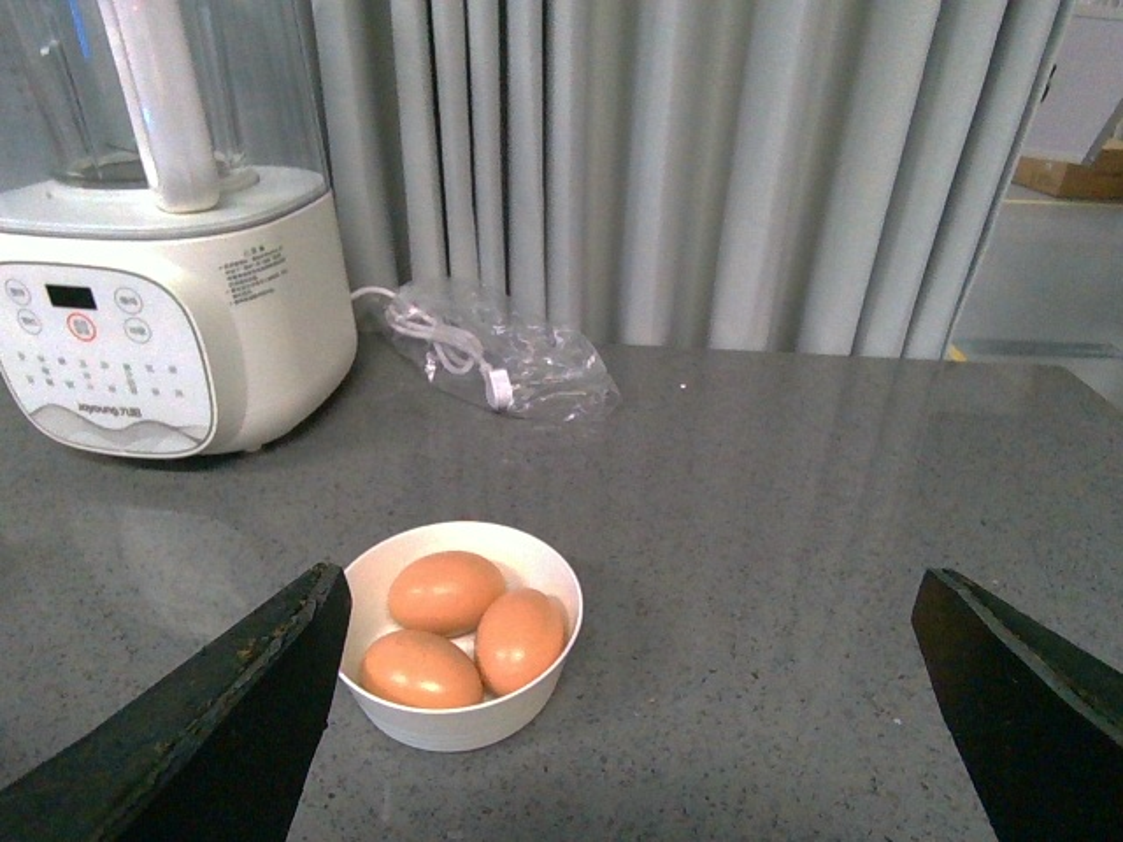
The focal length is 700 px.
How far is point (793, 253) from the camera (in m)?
0.69
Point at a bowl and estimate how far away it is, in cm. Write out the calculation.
Location: (529, 562)
Edges: (453, 750), (469, 521)
Span in the image = sqrt((469 - 453)^2 + (750 - 521)^2) = 230 px
Real span ≈ 11.6 cm
Distance from the camera = focal length * real span / span in the image = 700 * 11.6 / 230 = 35.3 cm
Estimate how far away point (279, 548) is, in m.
0.43
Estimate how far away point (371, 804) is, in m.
0.29
